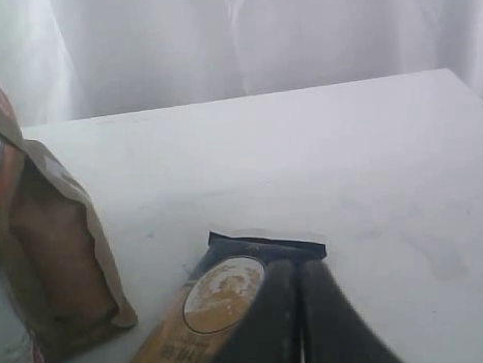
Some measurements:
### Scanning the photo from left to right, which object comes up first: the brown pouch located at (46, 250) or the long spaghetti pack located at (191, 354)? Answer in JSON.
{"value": "the brown pouch"}

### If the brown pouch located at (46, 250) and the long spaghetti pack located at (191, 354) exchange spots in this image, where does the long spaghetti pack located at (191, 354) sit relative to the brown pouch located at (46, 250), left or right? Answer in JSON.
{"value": "left"}

